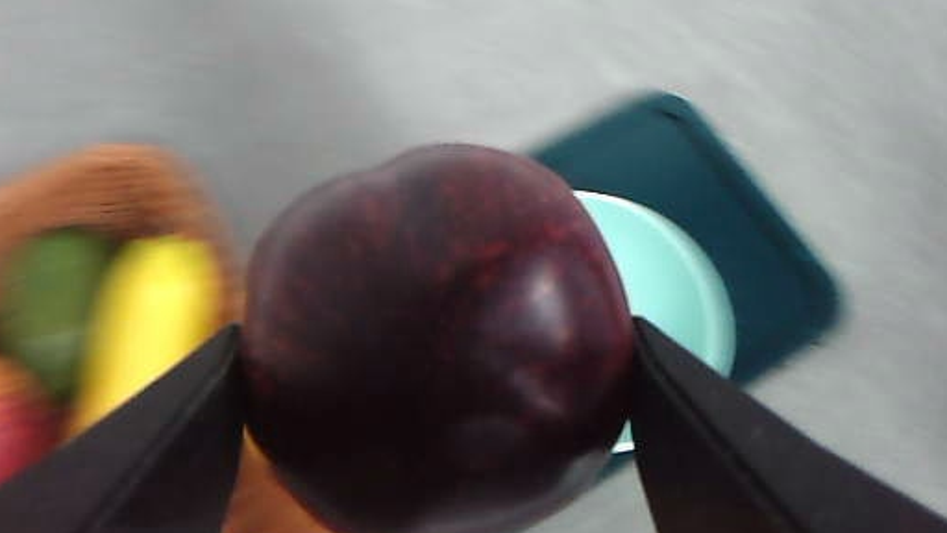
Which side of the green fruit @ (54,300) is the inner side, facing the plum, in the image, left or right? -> Right
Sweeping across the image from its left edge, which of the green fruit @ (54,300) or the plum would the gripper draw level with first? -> The green fruit
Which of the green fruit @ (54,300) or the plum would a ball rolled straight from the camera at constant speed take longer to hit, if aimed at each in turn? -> The green fruit
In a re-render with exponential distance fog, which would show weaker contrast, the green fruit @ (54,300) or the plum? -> The green fruit
